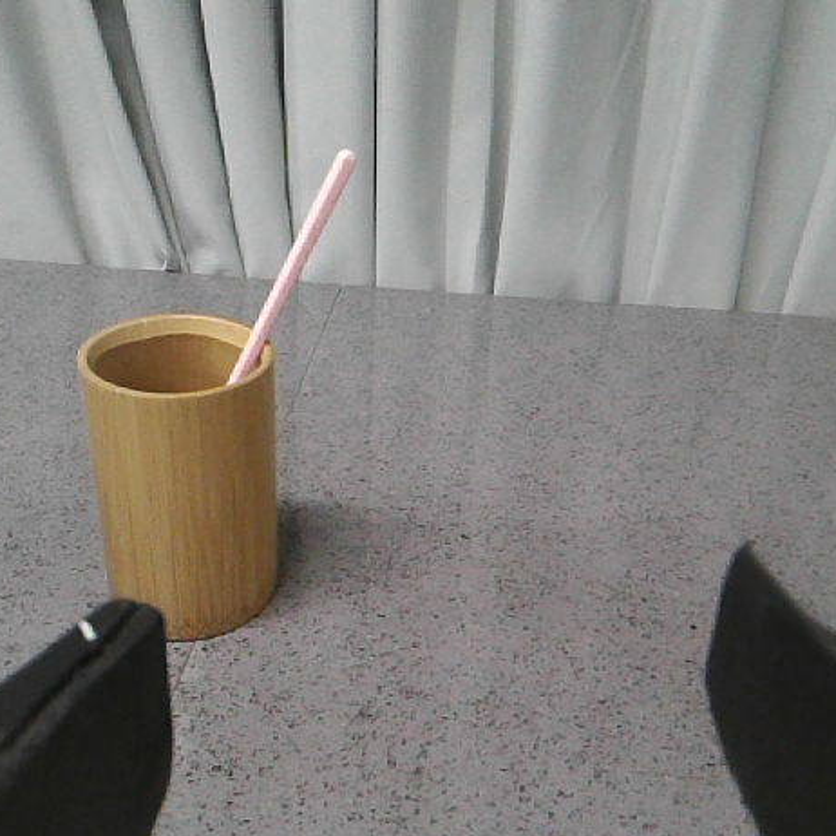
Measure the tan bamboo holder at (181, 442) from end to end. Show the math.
Actual span ≈ 15.1 cm
Edge pixels: (175, 315), (180, 639)
Span in pixels = sqrt((180 - 175)^2 + (639 - 315)^2) = 324 px
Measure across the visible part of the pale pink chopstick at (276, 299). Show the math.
Actual span ≈ 11.1 cm
Edge pixels: (234, 383), (351, 150)
Span in pixels = sqrt((351 - 234)^2 + (383 - 150)^2) = 261 px
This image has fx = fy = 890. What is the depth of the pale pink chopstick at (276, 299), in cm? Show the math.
Depth = focal length * actual span / span in pixels = 890 * 11.1 / 261 = 37.9 cm
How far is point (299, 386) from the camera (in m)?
0.64
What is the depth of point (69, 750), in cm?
8.9
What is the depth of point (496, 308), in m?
0.78
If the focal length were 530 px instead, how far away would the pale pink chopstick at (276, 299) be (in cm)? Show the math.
Depth = focal length * actual span / span in pixels = 530 * 11.1 / 261 = 22.5 cm
